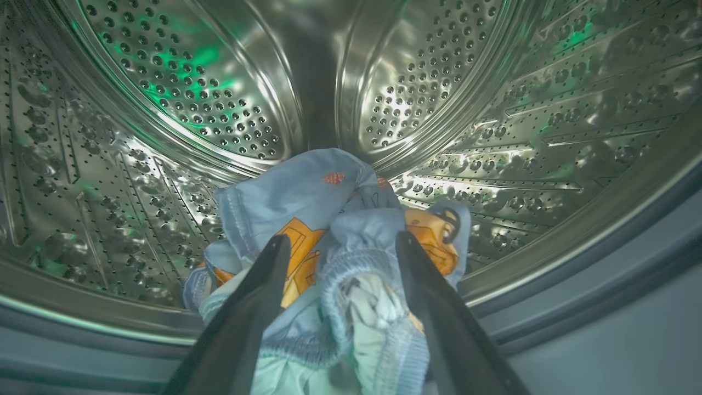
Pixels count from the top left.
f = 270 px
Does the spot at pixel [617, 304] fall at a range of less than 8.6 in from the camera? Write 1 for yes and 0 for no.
1
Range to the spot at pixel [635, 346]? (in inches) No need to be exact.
In camera coordinates, the spot at pixel [635, 346] has a depth of 3 in.
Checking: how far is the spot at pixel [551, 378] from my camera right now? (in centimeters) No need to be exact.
The z-distance from the camera to the spot at pixel [551, 378] is 10 cm.
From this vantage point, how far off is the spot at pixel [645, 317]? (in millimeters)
The distance between the lens and the spot at pixel [645, 317] is 89 mm.
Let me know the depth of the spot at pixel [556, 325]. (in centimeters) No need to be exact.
The camera is separated from the spot at pixel [556, 325] by 11 cm.
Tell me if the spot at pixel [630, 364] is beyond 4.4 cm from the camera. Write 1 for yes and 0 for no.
1
